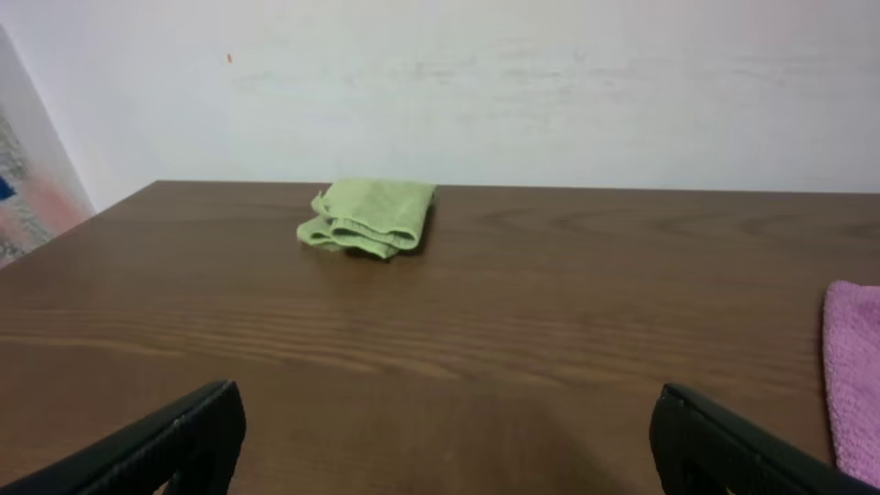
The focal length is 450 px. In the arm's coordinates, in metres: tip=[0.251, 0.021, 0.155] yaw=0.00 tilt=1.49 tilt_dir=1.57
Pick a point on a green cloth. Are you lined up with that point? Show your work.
Green cloth: pixel (371, 211)
Spot straight below the gripper: below the image
Error right in the image ≈ -0.082 m
Error up in the image ≈ 0.370 m
Image right, in the arm's axes = (cos(yaw), sin(yaw)) = (cos(0.00), sin(0.00)) = (1.000, 0.000)
Image up, in the arm's axes = (-sin(yaw), cos(yaw)) = (0.000, 1.000)
Move = error right × image right + error up × image up = -0.082 × (1.000, 0.000) + 0.370 × (0.000, 1.000) = (-0.082, 0.370) m
New position = tip + move = (0.251, 0.021) + (-0.082, 0.370) = (0.169, 0.391) m
Distance to move = √((-0.082)² + 0.370²) = 0.379 m
Lined up (within 0.02 m)? 0.379 ≥ 0.02, so no
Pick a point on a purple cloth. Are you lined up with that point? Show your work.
Purple cloth: pixel (850, 300)
Spot straight below the gripper: below the image
Error right in the image ≈ 0.341 m
Error up in the image ≈ 0.237 m
Image right, in the arm's axes = (cos(yaw), sin(yaw)) = (cos(0.00), sin(0.00)) = (1.000, 0.000)
Image up, in the arm's axes = (-sin(yaw), cos(yaw)) = (0.000, 1.000)
Move = error right × image right + error up × image up = 0.341 × (1.000, 0.000) + 0.237 × (0.000, 1.000) = (0.341, 0.237) m
New position = tip + move = (0.251, 0.021) + (0.341, 0.237) = (0.592, 0.258) m
Distance to move = √(0.341² + 0.237²) = 0.415 m
Lined up (within 0.02 m)? 0.415 ≥ 0.02, so no
